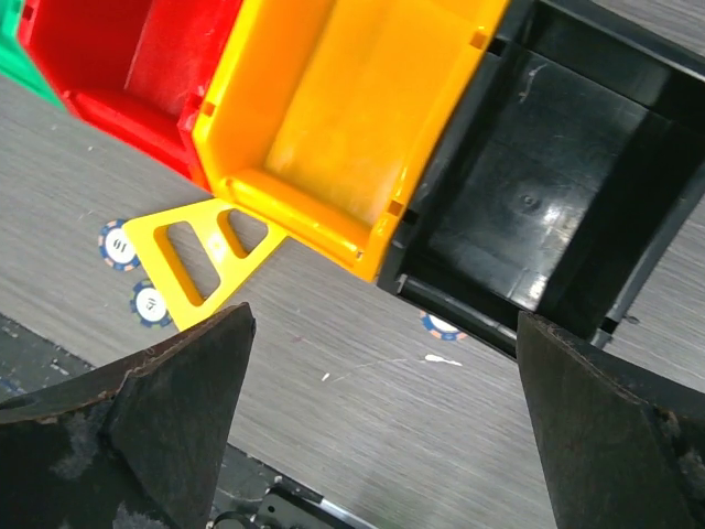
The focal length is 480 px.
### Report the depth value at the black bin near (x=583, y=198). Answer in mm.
The distance between the lens and the black bin near (x=583, y=198) is 286 millimetres.

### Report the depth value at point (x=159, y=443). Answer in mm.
The distance between the lens and point (x=159, y=443) is 95 millimetres.

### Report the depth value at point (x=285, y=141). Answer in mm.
The distance between the lens and point (x=285, y=141) is 330 millimetres.

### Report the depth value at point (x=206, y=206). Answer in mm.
The distance between the lens and point (x=206, y=206) is 346 millimetres.

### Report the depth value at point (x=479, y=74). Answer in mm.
The distance between the lens and point (x=479, y=74) is 220 millimetres.

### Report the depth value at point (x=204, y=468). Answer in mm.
The distance between the lens and point (x=204, y=468) is 117 millimetres.

